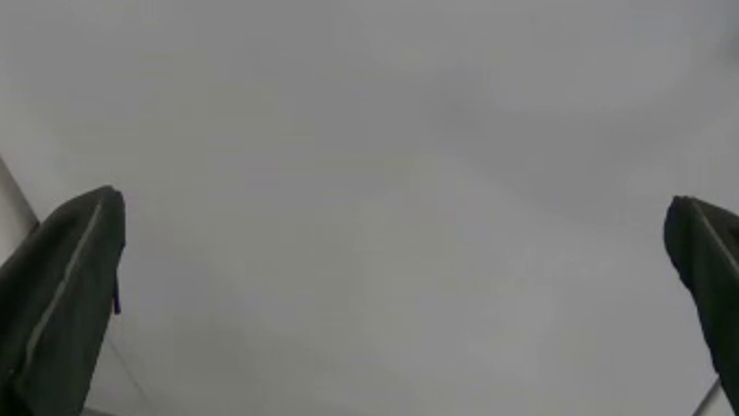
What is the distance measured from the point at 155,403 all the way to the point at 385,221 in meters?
0.393

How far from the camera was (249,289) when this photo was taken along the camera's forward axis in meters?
0.439

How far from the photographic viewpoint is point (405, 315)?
1.335 feet

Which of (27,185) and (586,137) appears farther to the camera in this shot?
(27,185)

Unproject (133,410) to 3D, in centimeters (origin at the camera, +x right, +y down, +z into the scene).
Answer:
(-22.8, 19.4, 67.7)

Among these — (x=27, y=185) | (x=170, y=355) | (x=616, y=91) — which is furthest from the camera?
(x=170, y=355)

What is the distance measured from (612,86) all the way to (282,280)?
0.227 m

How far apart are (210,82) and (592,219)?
177 millimetres

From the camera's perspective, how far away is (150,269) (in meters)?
0.461

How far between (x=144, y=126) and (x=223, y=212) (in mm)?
63

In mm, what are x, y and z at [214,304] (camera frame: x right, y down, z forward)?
(-103, 64, 469)

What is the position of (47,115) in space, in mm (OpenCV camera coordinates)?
(-170, -49, 374)

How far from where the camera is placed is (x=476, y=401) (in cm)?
45.2

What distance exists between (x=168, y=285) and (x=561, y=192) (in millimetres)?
277

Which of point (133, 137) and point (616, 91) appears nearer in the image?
point (616, 91)

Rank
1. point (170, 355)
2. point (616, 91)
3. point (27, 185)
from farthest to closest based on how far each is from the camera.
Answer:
point (170, 355), point (27, 185), point (616, 91)

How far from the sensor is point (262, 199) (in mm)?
369

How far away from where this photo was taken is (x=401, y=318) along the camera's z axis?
0.409 meters

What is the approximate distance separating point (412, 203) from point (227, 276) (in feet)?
0.498

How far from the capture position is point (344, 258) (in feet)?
1.262

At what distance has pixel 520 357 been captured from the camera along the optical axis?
401 millimetres

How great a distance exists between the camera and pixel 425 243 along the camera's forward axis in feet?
1.165
